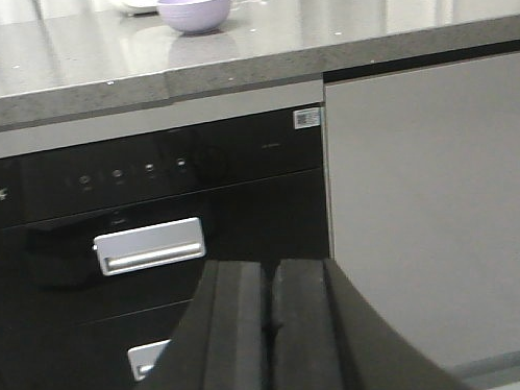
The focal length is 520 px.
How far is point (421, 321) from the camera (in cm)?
101.1
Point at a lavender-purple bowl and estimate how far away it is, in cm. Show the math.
Pixel: (192, 13)
Edges: (161, 16), (229, 8)
Size in pixels = sqrt((229 - 161)^2 + (16 - 8)^2) = 68 px
Physical size: about 11.5 cm
Distance from the camera = focal length * physical size / size in pixels = 520 * 11.5 / 68 = 87.9 cm
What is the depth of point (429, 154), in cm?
85.6
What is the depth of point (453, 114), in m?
0.833
